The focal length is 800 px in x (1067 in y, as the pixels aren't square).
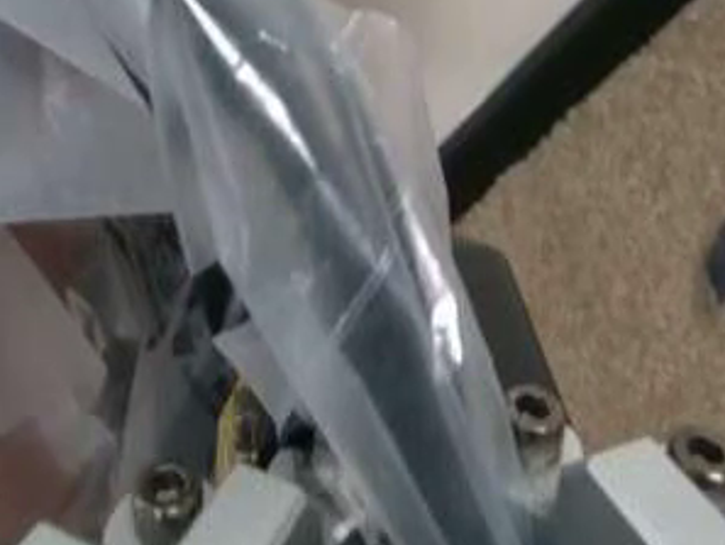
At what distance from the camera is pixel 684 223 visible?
1.432 feet

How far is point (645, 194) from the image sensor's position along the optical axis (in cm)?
45.4

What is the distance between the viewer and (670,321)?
43.1 centimetres

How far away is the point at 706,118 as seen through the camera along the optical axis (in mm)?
440

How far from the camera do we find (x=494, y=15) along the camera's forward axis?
1.478ft

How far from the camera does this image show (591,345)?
45.8 centimetres

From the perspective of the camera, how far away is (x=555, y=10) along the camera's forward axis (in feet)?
1.492

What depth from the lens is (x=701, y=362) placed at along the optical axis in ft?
1.365

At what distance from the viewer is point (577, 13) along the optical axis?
0.455 metres
